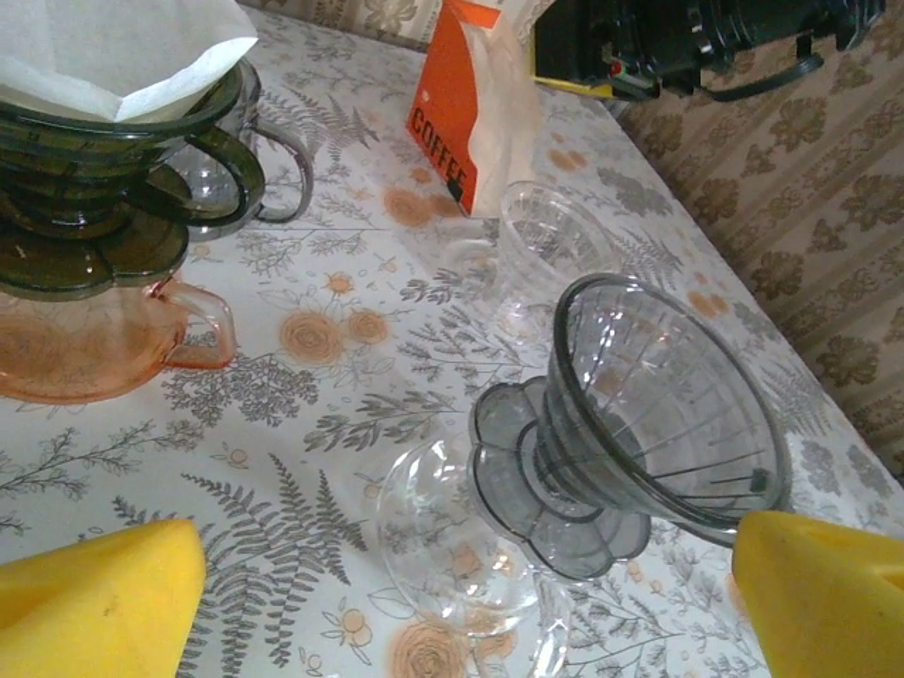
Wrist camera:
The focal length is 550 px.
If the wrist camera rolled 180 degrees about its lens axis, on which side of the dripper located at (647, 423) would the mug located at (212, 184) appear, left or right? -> right
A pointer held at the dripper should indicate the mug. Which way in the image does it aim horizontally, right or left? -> left
